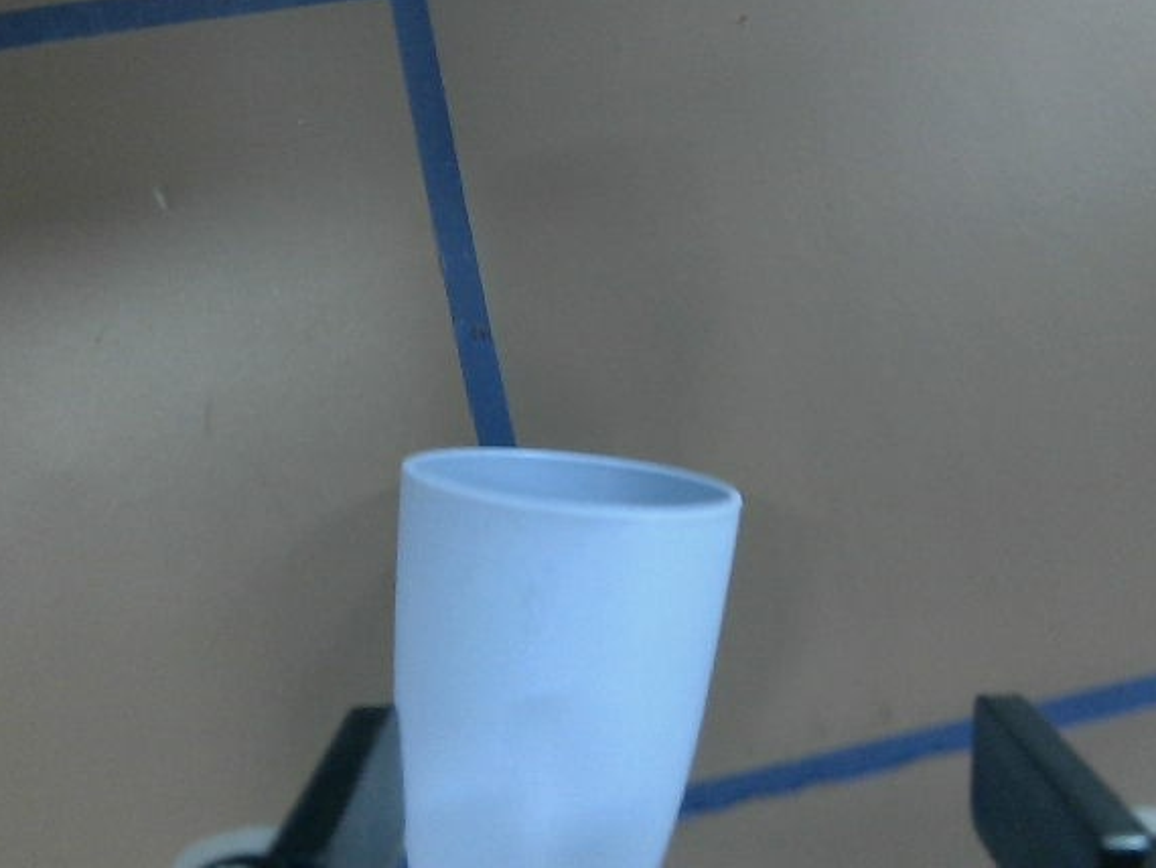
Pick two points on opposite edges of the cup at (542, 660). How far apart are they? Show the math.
Real span ≈ 6.8 cm
Edge pixels: (395, 654), (711, 668)
Span in the image = √((711 - 395)² + (668 - 654)²) = 316 px
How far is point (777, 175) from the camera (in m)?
0.270
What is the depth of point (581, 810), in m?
0.190
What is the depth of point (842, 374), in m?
0.270
